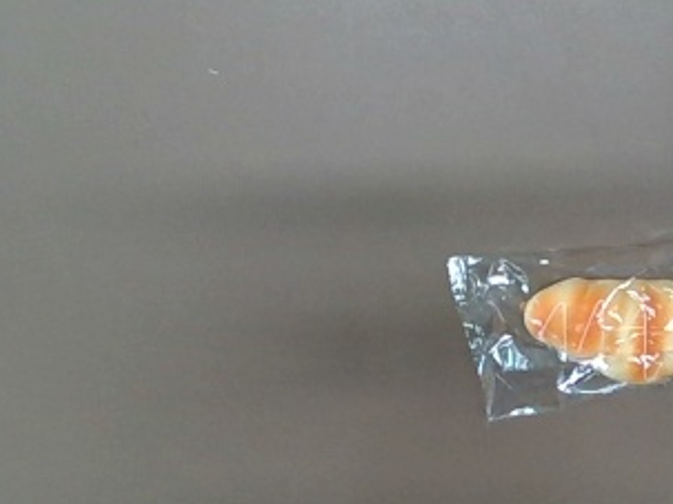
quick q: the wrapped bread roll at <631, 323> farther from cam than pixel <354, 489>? No.
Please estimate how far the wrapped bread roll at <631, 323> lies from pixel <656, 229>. 6.3 cm.
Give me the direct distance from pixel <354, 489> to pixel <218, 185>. 21.6 cm.
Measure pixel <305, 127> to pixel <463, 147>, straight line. 9.6 cm.
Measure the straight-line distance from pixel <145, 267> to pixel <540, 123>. 26.2 cm.
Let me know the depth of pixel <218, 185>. 54.3 cm.
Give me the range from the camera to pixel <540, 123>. 50.4 cm.
